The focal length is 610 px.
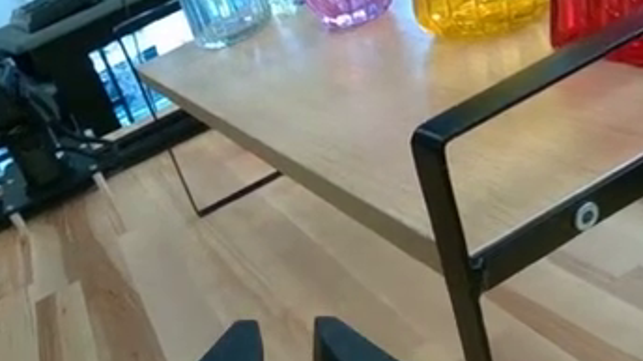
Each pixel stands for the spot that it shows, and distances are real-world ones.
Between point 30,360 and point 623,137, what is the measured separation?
0.411 metres

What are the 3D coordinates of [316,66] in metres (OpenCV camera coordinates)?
(-0.004, -0.058, 0.325)

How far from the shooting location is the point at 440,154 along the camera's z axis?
0.454 feet

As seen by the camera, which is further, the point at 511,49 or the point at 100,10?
the point at 100,10

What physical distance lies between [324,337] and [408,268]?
0.312m

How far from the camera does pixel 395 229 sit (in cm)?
17.8

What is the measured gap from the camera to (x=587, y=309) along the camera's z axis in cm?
32.8

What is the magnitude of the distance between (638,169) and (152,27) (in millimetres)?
1051

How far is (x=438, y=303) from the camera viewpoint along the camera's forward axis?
0.362 m

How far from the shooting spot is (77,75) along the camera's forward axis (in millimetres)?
1050

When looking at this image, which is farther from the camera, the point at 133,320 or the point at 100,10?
the point at 100,10

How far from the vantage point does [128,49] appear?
1.093 m

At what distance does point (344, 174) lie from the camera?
0.209 m

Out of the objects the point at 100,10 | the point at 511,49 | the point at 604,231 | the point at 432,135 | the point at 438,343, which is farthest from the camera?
the point at 100,10

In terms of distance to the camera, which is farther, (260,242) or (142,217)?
(142,217)

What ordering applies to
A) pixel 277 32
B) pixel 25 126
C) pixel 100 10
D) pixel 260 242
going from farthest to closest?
pixel 100 10, pixel 25 126, pixel 260 242, pixel 277 32

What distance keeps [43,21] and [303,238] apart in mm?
847

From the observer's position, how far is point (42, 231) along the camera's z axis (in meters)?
0.637

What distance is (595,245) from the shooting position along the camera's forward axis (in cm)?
37.1

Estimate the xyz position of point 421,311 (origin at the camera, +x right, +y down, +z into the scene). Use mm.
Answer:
(57, 77, 360)

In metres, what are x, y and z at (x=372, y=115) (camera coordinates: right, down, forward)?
(0.019, -0.025, 0.246)

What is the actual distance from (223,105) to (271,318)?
148 millimetres

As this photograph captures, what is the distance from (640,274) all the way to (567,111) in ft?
0.597
